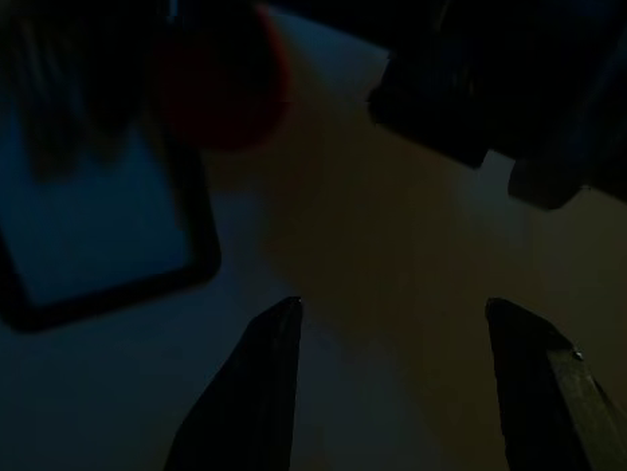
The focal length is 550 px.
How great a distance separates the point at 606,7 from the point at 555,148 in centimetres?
2.5

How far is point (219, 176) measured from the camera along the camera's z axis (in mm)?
192

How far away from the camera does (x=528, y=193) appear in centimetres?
11.5

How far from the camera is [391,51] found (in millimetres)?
107

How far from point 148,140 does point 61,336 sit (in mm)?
71

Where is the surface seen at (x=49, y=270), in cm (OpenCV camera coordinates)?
(-8.2, 1.1, 17.7)

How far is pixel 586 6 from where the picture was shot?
0.087 m

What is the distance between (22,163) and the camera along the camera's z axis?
162 millimetres

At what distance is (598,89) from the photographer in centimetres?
9.0

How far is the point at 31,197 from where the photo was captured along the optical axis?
0.167 m

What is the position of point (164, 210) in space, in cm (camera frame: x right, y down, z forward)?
(-4.9, -0.8, 18.8)

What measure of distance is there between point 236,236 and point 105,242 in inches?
1.73

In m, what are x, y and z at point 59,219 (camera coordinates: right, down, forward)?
(-0.077, -0.005, 0.174)

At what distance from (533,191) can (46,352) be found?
159 mm

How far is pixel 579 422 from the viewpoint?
6.8 cm

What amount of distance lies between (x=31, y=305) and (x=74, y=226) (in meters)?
0.029

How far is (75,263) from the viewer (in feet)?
0.592

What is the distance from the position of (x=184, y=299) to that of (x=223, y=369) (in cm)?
11.8
